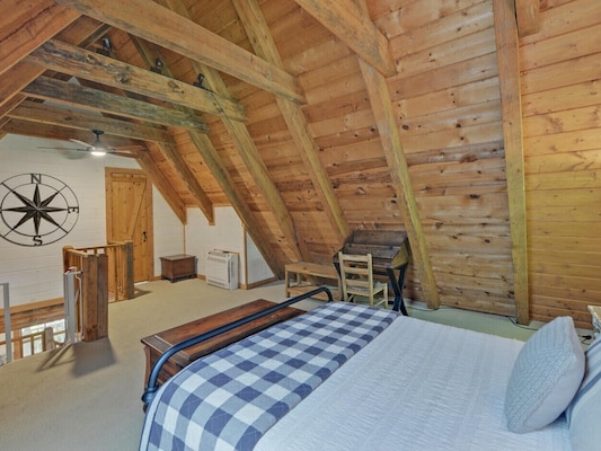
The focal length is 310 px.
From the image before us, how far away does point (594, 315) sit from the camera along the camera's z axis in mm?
2123

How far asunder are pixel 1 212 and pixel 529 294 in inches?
269

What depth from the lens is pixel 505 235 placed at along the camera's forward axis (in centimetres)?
304

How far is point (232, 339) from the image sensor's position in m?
1.96

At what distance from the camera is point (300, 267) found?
176 inches

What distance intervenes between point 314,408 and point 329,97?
8.42 feet

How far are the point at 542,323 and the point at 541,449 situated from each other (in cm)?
307

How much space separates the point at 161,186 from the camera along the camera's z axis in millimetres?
5799

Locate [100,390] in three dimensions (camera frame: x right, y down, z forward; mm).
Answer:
(-1515, 1252, 2238)

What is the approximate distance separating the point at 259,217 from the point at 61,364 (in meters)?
3.03

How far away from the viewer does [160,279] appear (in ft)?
19.4

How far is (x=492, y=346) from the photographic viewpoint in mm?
1718

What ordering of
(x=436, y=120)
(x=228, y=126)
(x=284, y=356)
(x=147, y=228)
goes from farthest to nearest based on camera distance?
(x=147, y=228)
(x=228, y=126)
(x=436, y=120)
(x=284, y=356)

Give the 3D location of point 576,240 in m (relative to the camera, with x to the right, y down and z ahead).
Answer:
(2.37, 0.13, 2.79)

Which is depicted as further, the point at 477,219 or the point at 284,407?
the point at 477,219

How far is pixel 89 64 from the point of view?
90.6 inches

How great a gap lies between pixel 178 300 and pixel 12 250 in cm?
257

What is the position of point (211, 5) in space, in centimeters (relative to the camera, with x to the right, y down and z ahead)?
(-87, -214, 294)

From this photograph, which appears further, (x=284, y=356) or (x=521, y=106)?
(x=521, y=106)

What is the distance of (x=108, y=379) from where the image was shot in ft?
7.86

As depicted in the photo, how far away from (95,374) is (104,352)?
433 mm

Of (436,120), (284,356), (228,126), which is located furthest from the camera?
(228,126)

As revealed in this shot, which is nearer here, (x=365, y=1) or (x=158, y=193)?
(x=365, y=1)
